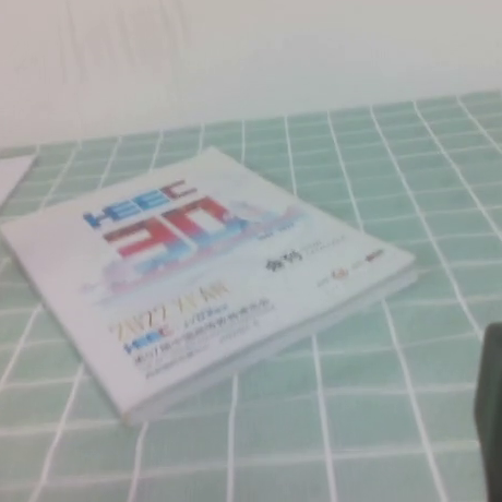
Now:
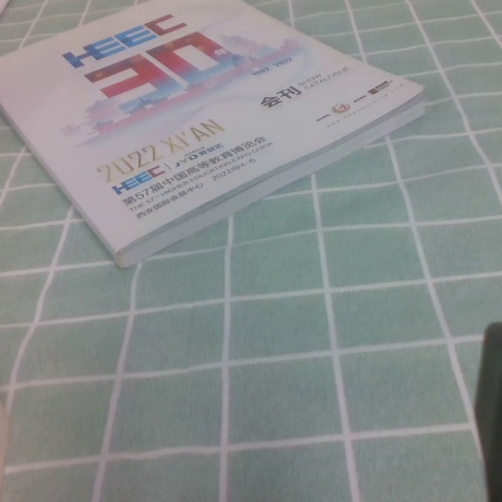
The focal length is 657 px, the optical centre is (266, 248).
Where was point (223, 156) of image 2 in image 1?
[228, 318]
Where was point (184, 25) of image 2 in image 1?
[196, 190]
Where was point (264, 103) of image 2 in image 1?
[268, 266]
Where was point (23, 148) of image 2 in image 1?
[39, 305]
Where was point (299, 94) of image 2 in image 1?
[301, 259]
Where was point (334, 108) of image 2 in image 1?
[333, 273]
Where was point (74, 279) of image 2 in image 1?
[81, 439]
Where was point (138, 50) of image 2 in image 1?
[152, 213]
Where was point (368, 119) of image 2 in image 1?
[365, 284]
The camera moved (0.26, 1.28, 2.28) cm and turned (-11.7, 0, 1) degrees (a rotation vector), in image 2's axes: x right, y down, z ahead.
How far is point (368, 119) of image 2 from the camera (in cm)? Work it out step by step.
Same point in image 1: (365, 284)
Lens distortion: small
Corrected for the turn = (365, 284) rotated by (11.7, 0, -1) degrees = (365, 147)
Shift in y = 147 - 119 = 28 px
Pixels from centre = 147 - 248 = -101 px
Depth = (focal length * move down - pixels from centre * move ahead) / shift = (657 * 1.28 - (-101) * 2.28) / 28 = (840.96 - (-230.28)) / 28 = 1071.24 / 28 = 38.3 cm
